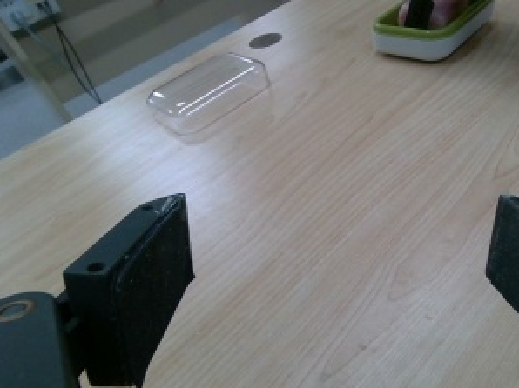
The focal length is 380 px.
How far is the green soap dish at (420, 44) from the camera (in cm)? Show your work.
True size ≈ 10.8 cm
Opposite edges: (375, 34), (478, 29)
Size in the image = √((478 - 375)² + (34 - 29)²) = 103 px
Depth = focal length × true size / size in the image = 380 × 10.8 / 103 = 39.8 cm
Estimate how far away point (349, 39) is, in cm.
48.8
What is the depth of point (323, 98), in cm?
40.2
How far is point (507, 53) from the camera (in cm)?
38.2
